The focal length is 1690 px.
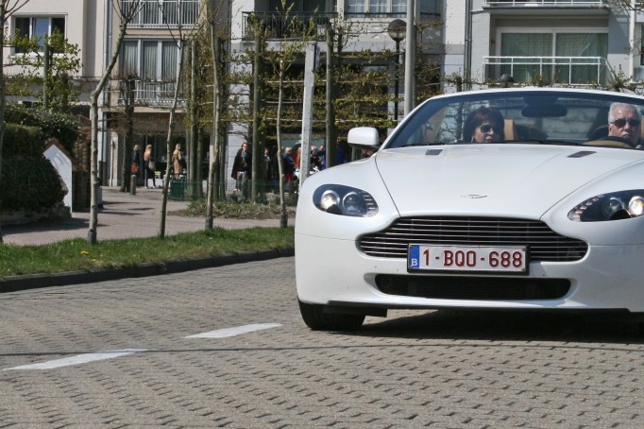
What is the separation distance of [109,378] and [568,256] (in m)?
2.56

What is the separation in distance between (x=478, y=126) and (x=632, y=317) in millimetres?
1915

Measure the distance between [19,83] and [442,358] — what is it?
5670 centimetres

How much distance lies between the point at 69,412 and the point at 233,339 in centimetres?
315

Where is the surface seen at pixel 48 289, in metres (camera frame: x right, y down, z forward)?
(-2.40, 0.66, 15.00)

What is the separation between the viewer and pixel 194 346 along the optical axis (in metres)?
9.65

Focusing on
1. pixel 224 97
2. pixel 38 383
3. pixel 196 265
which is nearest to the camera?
pixel 38 383

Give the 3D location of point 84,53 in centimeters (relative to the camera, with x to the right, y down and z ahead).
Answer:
(-991, -673, 7137)

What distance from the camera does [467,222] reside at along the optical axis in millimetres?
9001

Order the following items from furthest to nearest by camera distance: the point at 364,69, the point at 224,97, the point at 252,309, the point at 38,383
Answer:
the point at 364,69, the point at 224,97, the point at 252,309, the point at 38,383

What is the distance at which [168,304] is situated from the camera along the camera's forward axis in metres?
13.3

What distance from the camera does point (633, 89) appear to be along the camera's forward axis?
61374 mm

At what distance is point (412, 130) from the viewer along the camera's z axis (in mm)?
10936

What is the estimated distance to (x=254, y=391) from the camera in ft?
24.5

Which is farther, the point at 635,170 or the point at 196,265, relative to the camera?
the point at 196,265

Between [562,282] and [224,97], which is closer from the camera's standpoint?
[562,282]

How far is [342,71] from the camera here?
5535 centimetres

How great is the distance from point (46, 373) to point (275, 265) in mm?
11037

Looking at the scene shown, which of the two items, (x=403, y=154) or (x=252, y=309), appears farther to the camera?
(x=252, y=309)

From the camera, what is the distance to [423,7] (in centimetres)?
6909

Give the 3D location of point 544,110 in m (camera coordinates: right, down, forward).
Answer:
(1.42, -0.67, 10.76)

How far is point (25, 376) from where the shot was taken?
820cm

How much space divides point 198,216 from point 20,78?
110ft
